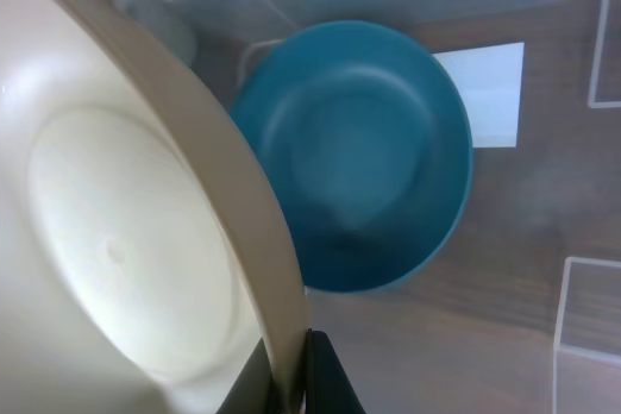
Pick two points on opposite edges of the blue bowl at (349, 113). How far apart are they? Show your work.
Real span: about 19.4 cm
Opposite edges: (311, 27), (417, 269)
Span in pixels = sqrt((417 - 311)^2 + (269 - 27)^2) = 264 px
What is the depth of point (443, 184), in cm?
27.4
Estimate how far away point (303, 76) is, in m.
0.324
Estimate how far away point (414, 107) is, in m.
0.293
